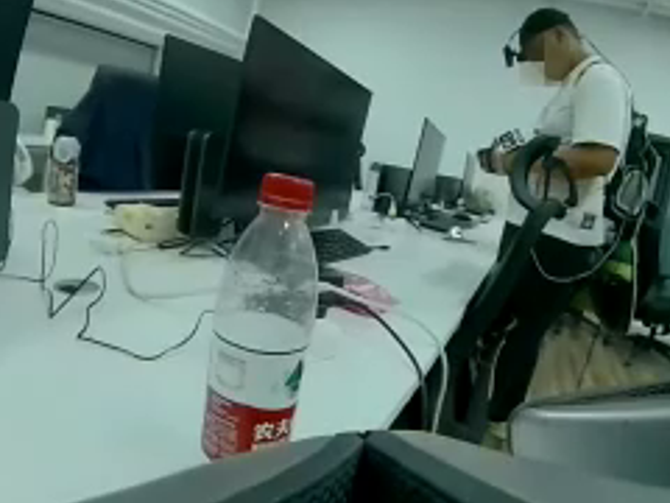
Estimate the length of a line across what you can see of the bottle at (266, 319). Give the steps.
Actual span ≈ 5.8 cm
Opposite edges: (216, 311), (310, 327)
Apparent span = sqrt((310 - 216)^2 + (327 - 311)^2) = 95 px
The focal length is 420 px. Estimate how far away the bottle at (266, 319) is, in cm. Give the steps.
Distance from the camera = focal length * actual span / apparent span = 420 * 5.8 / 95 = 25.6 cm
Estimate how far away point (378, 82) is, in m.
3.758
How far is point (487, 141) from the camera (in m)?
3.501
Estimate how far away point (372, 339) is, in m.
0.604
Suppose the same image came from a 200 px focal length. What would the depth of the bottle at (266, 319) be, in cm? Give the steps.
Distance from the camera = focal length * actual span / apparent span = 200 * 5.8 / 95 = 12.2 cm
